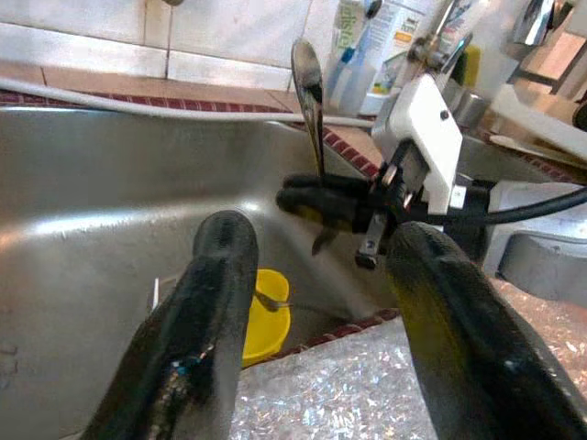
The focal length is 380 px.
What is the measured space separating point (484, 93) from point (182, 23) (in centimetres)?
59.4

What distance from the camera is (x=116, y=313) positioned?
358 mm

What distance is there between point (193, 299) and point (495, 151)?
31.93 inches

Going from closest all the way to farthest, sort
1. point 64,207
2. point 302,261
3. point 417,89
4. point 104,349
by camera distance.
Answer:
point 417,89 → point 104,349 → point 64,207 → point 302,261

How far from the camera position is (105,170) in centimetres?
40.1

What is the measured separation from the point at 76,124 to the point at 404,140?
32.5cm

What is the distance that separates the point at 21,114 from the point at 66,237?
0.135m

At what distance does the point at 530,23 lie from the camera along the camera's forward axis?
48.6cm

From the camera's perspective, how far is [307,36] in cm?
54.0

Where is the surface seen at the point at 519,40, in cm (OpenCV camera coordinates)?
(30.1, -24.2, 49.4)

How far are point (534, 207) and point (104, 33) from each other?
440 mm

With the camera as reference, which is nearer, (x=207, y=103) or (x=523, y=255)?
(x=523, y=255)

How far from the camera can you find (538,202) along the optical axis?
19.4cm

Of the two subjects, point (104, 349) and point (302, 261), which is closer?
point (104, 349)

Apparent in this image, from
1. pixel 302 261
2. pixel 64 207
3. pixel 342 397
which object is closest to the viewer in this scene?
pixel 342 397

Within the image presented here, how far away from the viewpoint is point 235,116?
1.438ft

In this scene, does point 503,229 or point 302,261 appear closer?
point 503,229

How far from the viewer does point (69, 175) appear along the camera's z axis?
1.256 feet

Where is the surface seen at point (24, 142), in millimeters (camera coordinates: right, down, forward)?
(-253, -72, 340)

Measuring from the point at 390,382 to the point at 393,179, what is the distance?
0.096 m

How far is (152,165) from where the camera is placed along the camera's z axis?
16.85 inches

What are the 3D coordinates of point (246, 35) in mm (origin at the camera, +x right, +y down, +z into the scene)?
(-67, -246, 488)

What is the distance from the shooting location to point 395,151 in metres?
0.185
